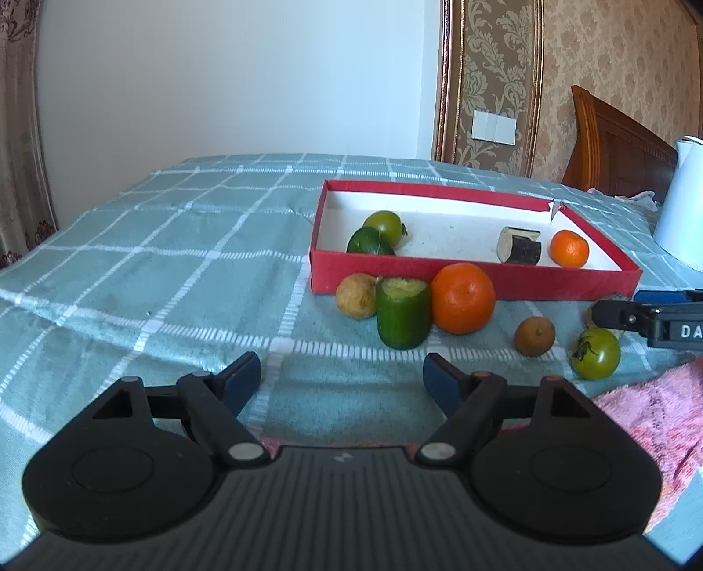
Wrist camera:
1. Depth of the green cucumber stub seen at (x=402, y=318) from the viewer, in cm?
17.7cm
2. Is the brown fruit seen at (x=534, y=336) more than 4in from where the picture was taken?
Yes
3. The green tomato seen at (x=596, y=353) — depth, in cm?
14.4cm
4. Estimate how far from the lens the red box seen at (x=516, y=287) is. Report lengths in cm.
22.1cm
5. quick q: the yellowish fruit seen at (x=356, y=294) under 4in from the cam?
No
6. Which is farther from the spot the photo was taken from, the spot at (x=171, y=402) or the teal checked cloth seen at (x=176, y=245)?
The teal checked cloth seen at (x=176, y=245)
